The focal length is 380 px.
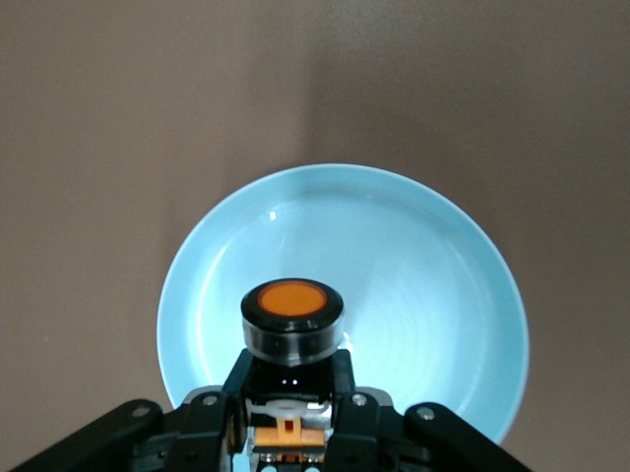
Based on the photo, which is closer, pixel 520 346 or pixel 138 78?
pixel 520 346

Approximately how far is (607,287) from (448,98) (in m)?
0.125

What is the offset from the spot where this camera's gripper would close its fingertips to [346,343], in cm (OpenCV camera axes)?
(2.5, -0.7, 4.0)

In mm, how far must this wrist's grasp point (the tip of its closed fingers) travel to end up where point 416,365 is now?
73

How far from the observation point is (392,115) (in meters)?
0.192

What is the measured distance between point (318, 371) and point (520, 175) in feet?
0.457

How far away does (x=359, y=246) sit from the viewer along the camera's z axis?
0.195 m

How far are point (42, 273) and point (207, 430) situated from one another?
190mm

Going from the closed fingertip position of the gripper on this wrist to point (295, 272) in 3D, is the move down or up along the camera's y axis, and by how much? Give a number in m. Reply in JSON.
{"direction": "up", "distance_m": 0.045}

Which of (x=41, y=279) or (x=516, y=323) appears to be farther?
(x=41, y=279)

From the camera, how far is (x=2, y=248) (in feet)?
0.742

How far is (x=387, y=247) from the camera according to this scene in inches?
7.62

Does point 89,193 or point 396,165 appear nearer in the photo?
point 396,165

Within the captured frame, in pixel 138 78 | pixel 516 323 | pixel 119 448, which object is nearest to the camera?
pixel 119 448

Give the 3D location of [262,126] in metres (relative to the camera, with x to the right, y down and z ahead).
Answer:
(-0.029, -0.060, 0.200)

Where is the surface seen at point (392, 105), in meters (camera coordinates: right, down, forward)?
(0.037, -0.068, 0.192)

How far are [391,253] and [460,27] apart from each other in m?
0.115

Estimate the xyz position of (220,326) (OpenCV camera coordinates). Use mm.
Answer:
(-54, 48, 209)

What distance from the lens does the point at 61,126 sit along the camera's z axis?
212mm

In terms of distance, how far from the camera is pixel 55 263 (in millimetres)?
224

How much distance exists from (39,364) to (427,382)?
0.762ft

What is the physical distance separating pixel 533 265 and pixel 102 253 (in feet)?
0.775

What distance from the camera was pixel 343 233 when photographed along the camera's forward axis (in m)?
0.195

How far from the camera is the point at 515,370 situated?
0.184m

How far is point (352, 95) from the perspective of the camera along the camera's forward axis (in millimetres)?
193

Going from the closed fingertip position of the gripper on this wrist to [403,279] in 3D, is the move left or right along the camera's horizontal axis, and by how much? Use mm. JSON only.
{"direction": "right", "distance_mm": 54}

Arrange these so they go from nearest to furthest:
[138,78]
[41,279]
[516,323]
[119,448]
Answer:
[119,448] < [516,323] < [138,78] < [41,279]
